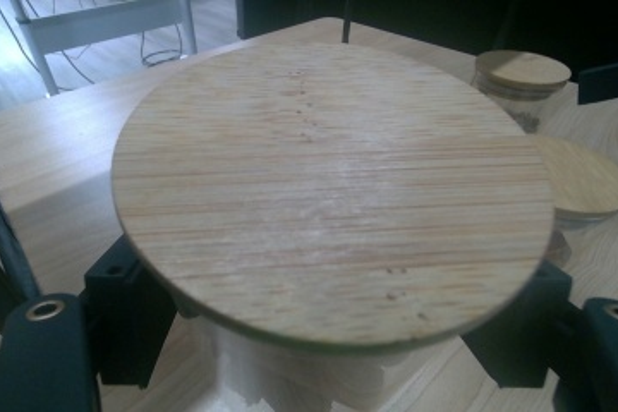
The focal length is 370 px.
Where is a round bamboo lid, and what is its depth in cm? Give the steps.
Position in the image: (332, 186)
Opposite edges: (115, 198), (551, 198)
Size in pixels = 551 - 115 = 436 px
Physical size ≈ 7.2 cm
Depth = focal length · physical size / size in pixels = 370 · 7.2 / 436 = 6.1 cm
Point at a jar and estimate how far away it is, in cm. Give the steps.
Position in the image: (519, 78)
Opposite edges: (477, 57), (546, 99)
Size in pixels = √((546 - 477)² + (99 - 57)²) = 81 px
Physical size ≈ 6.4 cm
Depth = focal length · physical size / size in pixels = 370 · 6.4 / 81 = 29.2 cm
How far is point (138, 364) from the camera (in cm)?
7.3
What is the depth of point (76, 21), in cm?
163.0
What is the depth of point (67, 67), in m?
2.24
